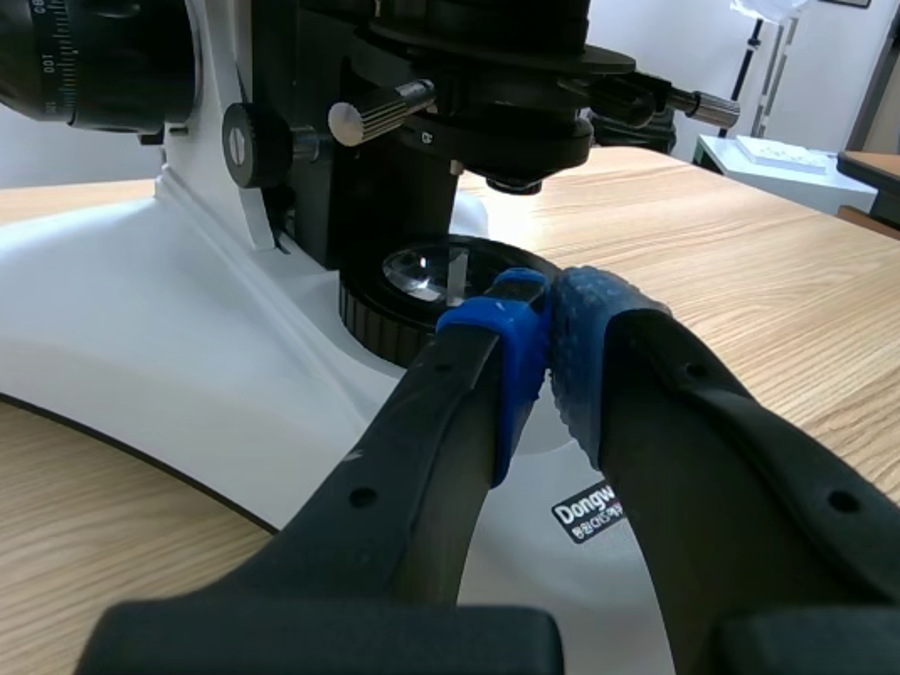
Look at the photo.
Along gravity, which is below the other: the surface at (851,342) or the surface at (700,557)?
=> Of the surface at (851,342) and the surface at (700,557), the surface at (851,342) is lower.
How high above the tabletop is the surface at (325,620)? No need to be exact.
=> Relative to the tabletop, the height of the surface at (325,620) is 12 cm.
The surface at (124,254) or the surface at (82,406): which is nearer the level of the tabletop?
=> Of the surface at (124,254) and the surface at (82,406), the surface at (82,406) is lower.
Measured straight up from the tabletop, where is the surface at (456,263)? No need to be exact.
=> Measured up from the tabletop, the surface at (456,263) is at 8 cm.
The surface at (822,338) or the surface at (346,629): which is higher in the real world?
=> Of the surface at (822,338) and the surface at (346,629), the surface at (346,629) is higher.
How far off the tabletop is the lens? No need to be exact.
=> The camera is 16 cm above the tabletop.
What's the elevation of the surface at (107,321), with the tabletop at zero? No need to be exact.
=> Measured up from the tabletop, the surface at (107,321) is at 5 cm.
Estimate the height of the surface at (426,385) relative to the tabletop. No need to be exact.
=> Relative to the tabletop, the height of the surface at (426,385) is 11 cm.
